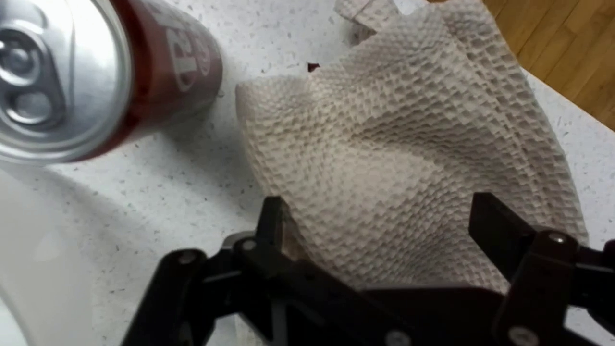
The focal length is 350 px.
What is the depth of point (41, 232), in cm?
15.0
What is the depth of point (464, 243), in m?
0.18
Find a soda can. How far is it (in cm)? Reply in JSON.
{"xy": [112, 61], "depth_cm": 8.8}
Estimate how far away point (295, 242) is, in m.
0.16
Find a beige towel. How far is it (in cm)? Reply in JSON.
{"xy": [411, 128], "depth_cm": 15.7}
